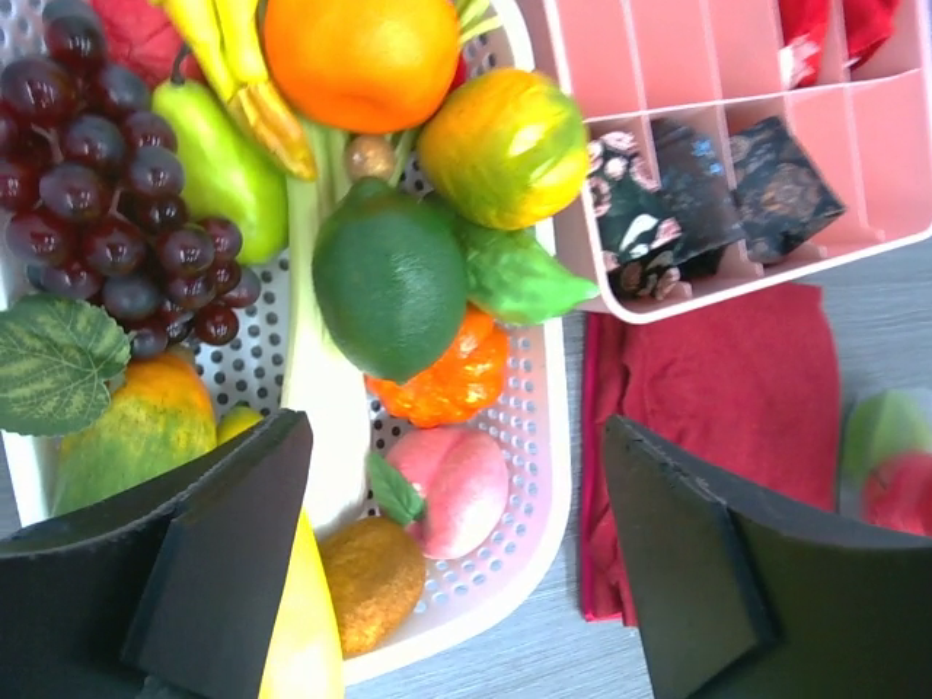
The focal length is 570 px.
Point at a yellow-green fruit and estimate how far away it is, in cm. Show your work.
Pixel: (503, 152)
Edge pixels: (452, 93), (566, 206)
Span in pixels = √((566 - 452)² + (206 - 93)²) = 161 px
Real span ≈ 6.5 cm
Distance = focal length · real span / span in pixels = 570 · 6.5 / 161 = 23.0 cm
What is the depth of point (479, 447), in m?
0.312
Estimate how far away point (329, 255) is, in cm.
22.9
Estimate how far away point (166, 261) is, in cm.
21.2
